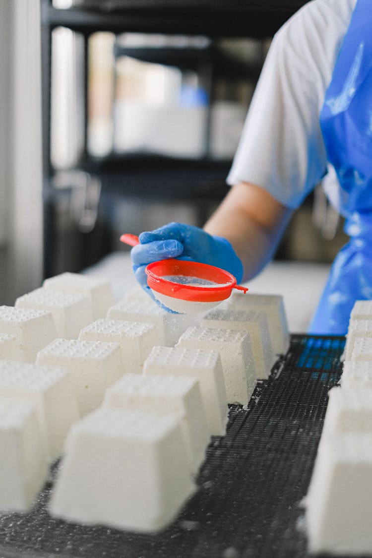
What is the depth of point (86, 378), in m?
1.11
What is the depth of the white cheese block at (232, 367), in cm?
115.9
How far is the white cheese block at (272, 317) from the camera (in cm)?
131.6
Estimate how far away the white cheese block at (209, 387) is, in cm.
109.1
